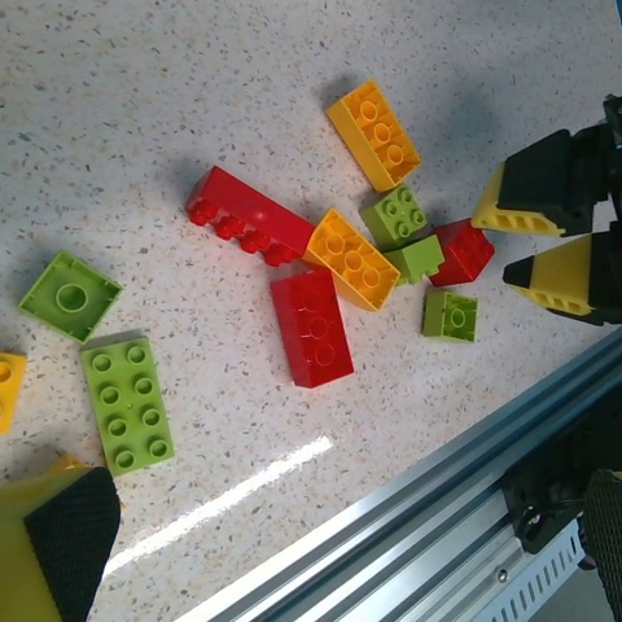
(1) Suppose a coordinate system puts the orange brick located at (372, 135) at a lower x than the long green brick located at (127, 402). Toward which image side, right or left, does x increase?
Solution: Left
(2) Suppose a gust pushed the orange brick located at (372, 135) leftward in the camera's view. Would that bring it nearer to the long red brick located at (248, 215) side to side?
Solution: Yes
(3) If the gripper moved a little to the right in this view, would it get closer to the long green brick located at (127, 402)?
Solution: No
